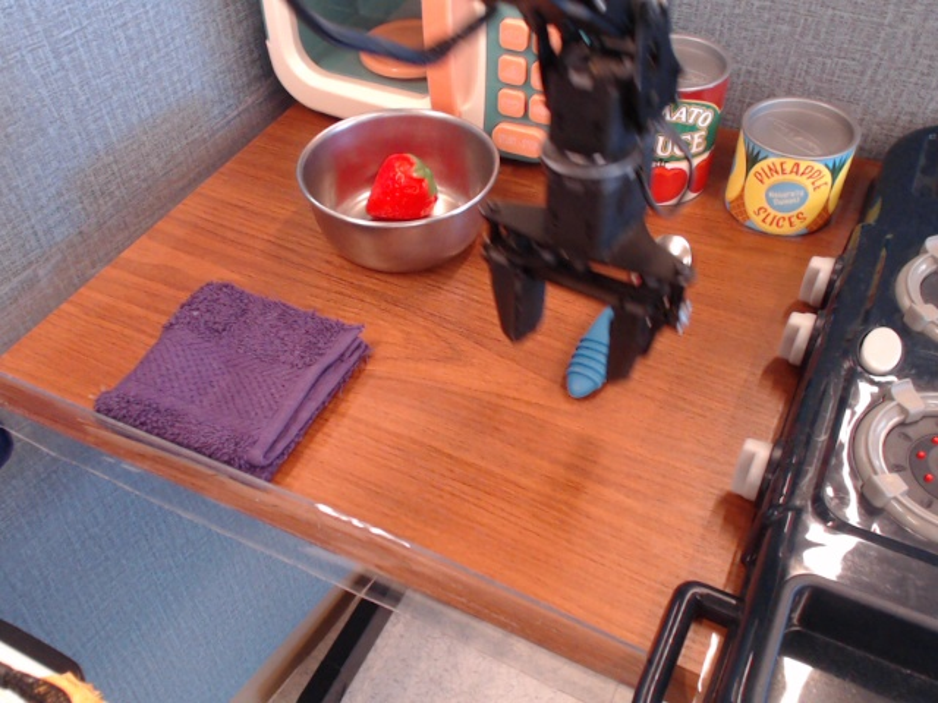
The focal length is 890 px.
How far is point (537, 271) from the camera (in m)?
0.410
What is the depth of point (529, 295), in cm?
42.8
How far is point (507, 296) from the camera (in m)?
0.418
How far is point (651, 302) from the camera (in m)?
0.375
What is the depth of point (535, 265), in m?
0.409
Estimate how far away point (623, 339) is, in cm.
38.9
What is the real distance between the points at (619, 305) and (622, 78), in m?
0.097
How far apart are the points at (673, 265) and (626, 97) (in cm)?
7.4
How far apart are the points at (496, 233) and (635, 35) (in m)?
0.128
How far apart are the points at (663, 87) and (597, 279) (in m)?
0.089
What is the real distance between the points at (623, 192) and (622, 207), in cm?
0.7
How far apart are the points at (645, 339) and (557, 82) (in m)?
0.116
